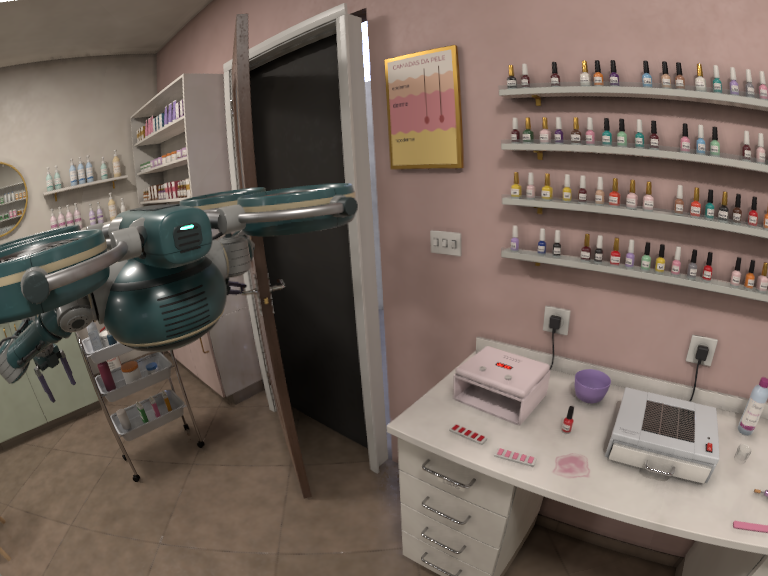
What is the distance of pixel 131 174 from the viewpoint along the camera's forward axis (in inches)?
102.52

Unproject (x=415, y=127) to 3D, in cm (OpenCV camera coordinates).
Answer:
(10.6, -54.2, 124.0)

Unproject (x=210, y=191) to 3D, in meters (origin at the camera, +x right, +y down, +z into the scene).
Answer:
(-0.985, -0.548, 2.022)

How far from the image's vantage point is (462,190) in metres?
1.224

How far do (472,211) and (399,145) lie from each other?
35.1cm

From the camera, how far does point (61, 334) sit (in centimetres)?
57.9

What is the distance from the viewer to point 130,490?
156.0cm

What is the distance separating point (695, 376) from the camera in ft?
2.791

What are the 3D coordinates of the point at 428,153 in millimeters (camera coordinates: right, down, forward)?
(148, -447, 1240)

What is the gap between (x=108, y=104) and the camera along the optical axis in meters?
2.299

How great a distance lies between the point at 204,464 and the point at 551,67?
7.649ft

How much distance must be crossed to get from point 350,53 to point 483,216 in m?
0.768

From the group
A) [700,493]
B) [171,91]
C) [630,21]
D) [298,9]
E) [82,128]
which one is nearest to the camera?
[700,493]

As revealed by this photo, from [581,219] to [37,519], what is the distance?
9.093ft

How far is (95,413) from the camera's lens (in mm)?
2175

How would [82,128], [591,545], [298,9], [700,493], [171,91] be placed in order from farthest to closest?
[82,128] > [171,91] > [298,9] > [591,545] > [700,493]

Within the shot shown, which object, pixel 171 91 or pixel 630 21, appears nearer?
pixel 630 21

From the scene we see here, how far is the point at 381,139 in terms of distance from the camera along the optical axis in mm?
1366

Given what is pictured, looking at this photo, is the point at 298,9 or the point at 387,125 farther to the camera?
the point at 298,9

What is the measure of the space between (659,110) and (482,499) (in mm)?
1120

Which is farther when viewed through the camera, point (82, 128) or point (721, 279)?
point (82, 128)

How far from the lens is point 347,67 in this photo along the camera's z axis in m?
1.218

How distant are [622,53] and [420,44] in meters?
0.663
